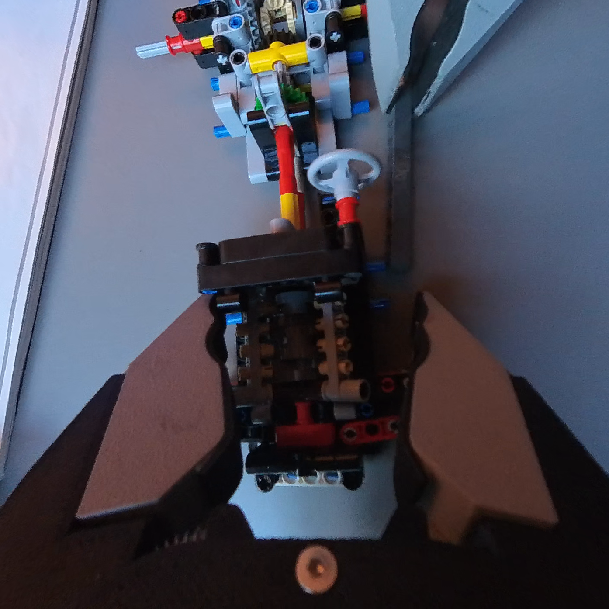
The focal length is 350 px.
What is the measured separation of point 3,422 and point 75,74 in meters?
0.18

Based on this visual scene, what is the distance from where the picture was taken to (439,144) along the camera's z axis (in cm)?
15.8

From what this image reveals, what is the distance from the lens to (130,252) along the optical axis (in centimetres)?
18.2

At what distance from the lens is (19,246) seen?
0.620 ft

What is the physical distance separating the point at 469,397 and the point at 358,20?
0.546 ft

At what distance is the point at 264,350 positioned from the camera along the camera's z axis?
12.7 cm

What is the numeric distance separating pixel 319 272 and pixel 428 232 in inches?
2.76

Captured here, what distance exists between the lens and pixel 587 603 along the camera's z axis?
0.150 ft

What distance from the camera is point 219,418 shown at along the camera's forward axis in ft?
0.25

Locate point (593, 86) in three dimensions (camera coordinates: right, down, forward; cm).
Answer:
(12.2, -9.1, 14.8)

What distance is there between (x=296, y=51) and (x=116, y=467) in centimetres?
15.8

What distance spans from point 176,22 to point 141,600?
0.653ft

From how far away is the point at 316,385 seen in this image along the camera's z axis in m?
0.12

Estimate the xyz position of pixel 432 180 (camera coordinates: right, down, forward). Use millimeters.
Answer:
(57, -54, 157)

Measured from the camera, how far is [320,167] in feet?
0.38

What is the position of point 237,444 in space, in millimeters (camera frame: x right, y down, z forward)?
(-15, 31, 77)

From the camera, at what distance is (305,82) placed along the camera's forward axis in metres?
0.16
